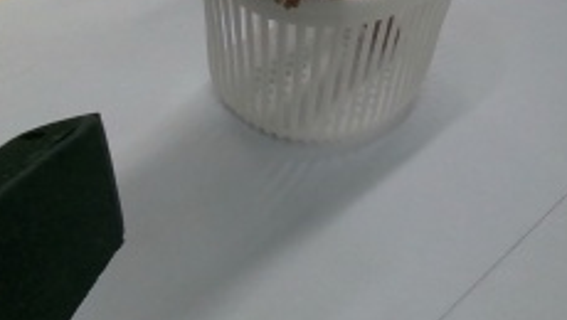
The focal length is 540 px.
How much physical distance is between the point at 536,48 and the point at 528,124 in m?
0.078

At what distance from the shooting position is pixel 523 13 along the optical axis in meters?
0.374

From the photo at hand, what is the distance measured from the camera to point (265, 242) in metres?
0.242

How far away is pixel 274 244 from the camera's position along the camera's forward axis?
0.791ft

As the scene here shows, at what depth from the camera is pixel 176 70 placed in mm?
309

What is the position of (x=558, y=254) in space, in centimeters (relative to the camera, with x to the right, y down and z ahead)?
(13.4, 4.6, 24.6)

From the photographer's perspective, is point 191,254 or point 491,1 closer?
point 191,254

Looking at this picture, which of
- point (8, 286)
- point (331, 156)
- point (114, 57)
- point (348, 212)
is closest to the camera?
point (8, 286)

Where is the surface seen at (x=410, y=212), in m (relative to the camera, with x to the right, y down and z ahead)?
(0.062, 0.026, 0.256)

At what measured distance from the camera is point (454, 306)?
22.6cm

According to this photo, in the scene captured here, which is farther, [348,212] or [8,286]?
[348,212]

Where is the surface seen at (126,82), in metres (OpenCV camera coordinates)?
(-0.082, -0.041, 0.300)

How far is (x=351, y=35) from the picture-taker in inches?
8.57

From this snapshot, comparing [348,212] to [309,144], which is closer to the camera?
[348,212]

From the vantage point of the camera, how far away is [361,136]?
11.15 inches

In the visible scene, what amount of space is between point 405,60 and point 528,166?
9.6 cm

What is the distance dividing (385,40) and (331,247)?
95 millimetres

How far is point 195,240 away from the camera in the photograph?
241 mm

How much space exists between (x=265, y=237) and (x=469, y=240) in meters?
0.098

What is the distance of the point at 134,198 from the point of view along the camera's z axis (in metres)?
0.253

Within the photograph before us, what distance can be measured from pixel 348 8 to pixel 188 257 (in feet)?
0.404

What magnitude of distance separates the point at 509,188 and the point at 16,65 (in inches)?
10.56

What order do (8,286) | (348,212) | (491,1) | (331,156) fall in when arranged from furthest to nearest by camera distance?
(491,1)
(331,156)
(348,212)
(8,286)
